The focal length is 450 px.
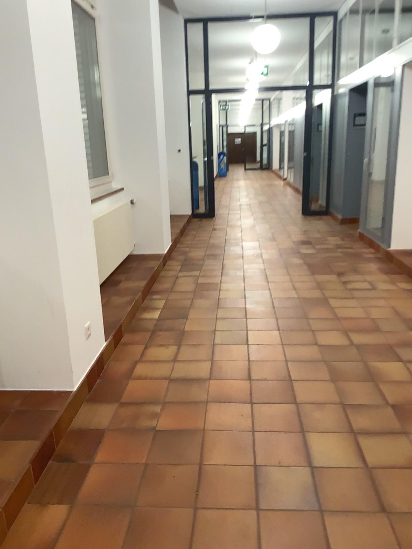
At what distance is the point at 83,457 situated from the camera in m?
2.13

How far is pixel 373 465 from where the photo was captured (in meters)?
2.01

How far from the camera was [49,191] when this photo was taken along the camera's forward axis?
7.28 feet

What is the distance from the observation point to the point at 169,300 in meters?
4.16

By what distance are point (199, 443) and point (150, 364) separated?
0.90 m

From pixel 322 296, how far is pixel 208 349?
1462 millimetres

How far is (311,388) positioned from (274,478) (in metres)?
0.79

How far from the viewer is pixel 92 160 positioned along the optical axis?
193 inches

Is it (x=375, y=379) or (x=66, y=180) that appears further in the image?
(x=375, y=379)

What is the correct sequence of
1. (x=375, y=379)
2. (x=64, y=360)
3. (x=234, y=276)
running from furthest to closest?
1. (x=234, y=276)
2. (x=375, y=379)
3. (x=64, y=360)

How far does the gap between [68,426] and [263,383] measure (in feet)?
3.70

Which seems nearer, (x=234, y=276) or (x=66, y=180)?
(x=66, y=180)

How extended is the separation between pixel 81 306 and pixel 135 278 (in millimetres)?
1883

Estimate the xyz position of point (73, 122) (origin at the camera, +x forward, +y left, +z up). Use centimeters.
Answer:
(249, 72, 80)

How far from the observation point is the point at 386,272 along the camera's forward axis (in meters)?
4.82

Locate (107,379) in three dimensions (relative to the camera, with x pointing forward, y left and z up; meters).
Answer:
(2.81, 0.61, -0.69)

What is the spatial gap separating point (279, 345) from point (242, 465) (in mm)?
1280

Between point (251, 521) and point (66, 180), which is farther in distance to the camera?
point (66, 180)

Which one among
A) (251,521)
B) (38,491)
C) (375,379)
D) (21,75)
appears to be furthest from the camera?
(375,379)

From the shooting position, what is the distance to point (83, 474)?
2.02 meters

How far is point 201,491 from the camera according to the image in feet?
6.21

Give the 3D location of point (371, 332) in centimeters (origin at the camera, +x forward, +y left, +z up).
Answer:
(338, -124, -48)

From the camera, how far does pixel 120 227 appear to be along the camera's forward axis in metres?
4.73
